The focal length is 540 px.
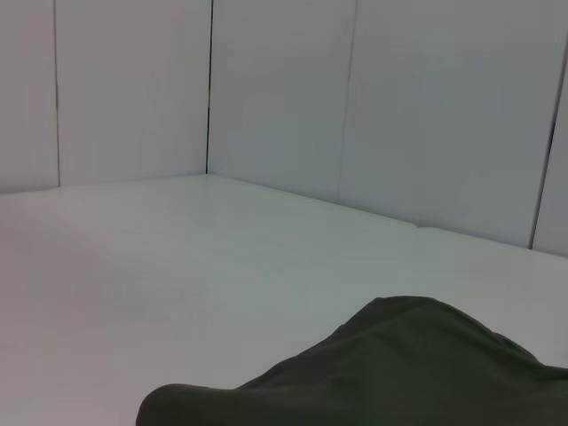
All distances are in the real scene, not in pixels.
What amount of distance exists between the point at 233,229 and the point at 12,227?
315 mm

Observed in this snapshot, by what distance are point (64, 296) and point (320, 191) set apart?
0.655m

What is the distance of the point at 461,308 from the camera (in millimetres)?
597

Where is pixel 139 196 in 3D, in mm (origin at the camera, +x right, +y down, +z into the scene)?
(-259, -38, 1017)

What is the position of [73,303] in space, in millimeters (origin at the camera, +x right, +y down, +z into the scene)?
(-202, 86, 539)

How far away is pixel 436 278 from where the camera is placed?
2.282ft

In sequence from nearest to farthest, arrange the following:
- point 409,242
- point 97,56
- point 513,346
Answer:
1. point 513,346
2. point 409,242
3. point 97,56

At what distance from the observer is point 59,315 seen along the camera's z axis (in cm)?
51.1

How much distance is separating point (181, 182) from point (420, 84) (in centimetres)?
53.7

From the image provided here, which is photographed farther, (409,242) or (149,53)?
(149,53)

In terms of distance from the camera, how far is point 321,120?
1.090 metres

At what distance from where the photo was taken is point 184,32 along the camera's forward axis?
3.835ft

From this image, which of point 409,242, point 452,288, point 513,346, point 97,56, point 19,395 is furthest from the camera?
point 97,56

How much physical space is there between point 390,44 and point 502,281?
1.590 feet

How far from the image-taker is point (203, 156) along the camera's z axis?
50.68 inches

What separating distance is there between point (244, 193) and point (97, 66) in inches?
14.71

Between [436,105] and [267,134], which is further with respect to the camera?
[267,134]

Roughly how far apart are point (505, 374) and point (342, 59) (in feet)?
2.403

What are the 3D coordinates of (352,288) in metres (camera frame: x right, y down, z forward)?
(0.088, 0.085, 0.634)

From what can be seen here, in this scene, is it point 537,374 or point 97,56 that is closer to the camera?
point 537,374

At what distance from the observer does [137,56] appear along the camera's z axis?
43.29 inches

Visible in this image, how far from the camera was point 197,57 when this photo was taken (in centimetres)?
120.9

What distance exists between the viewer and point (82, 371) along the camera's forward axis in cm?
41.7
